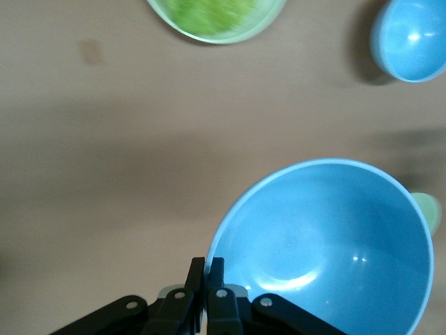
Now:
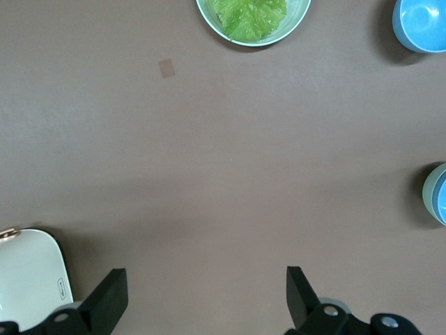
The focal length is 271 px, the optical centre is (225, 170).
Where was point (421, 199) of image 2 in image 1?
hidden
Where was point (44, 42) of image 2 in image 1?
out of view
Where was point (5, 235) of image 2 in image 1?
out of view
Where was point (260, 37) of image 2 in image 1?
[219, 31]
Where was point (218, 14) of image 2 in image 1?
out of view
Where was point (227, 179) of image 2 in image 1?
[167, 193]
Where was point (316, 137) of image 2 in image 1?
[270, 154]
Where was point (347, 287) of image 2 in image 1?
hidden
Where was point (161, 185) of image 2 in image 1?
[85, 195]
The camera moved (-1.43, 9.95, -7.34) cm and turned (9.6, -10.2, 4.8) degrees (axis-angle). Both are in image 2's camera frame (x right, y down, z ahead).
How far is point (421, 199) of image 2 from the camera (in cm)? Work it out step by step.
In image 1: hidden, so can't triangulate
Depth ≈ 53.6 cm
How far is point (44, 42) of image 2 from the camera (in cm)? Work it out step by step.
In image 1: out of view, so can't triangulate
Depth ≈ 46.3 cm
